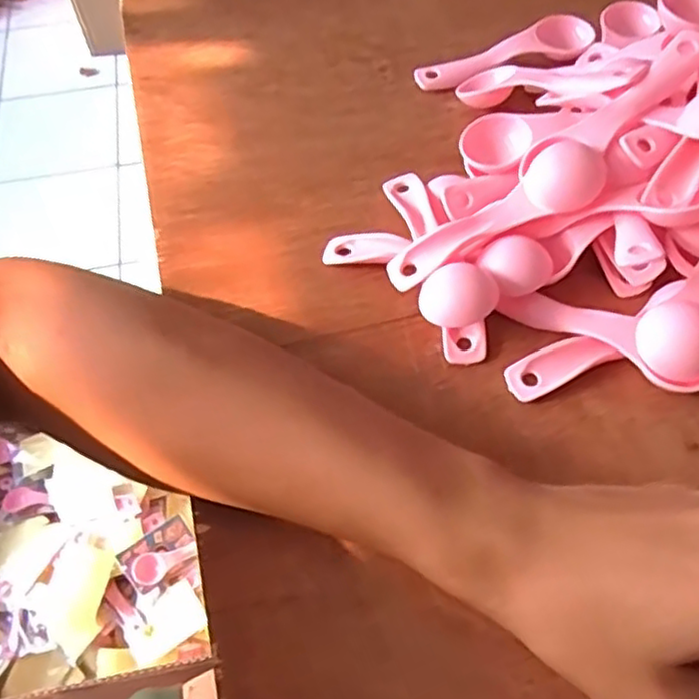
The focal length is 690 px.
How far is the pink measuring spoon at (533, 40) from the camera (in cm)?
43.7
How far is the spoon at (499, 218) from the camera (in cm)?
34.2
